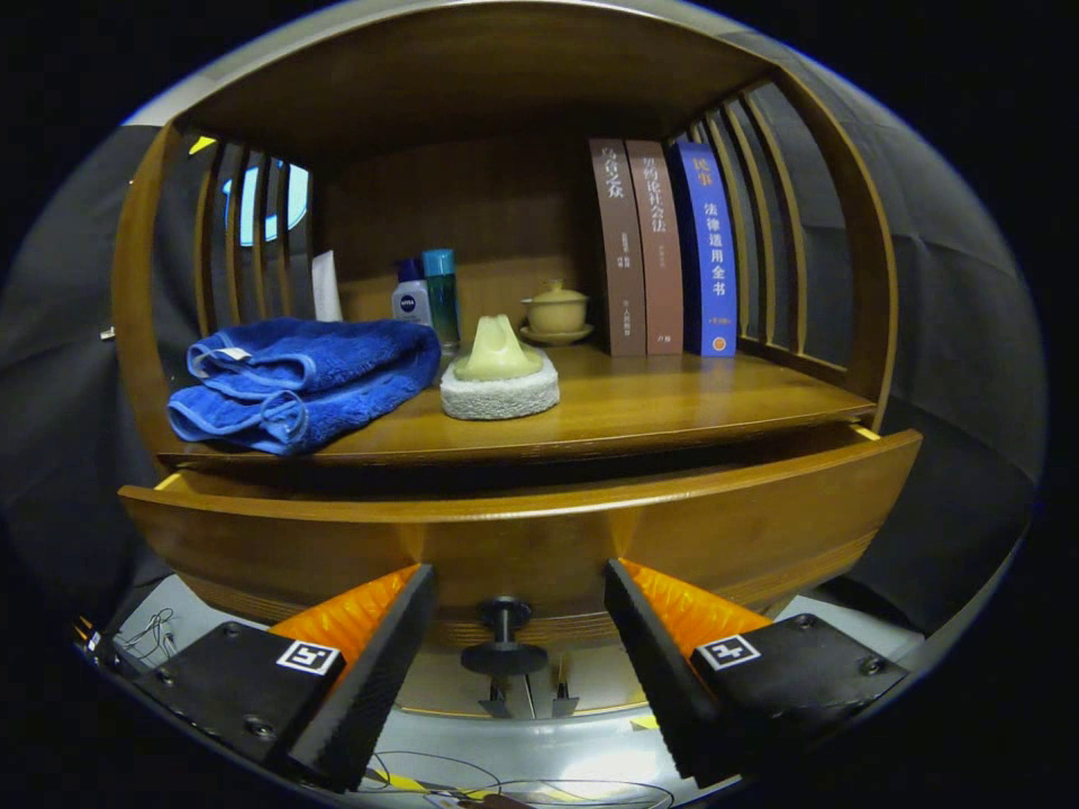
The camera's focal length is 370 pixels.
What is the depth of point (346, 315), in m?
0.47
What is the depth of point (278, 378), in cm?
19.4
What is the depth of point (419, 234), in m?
0.43
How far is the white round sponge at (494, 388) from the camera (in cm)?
21.3
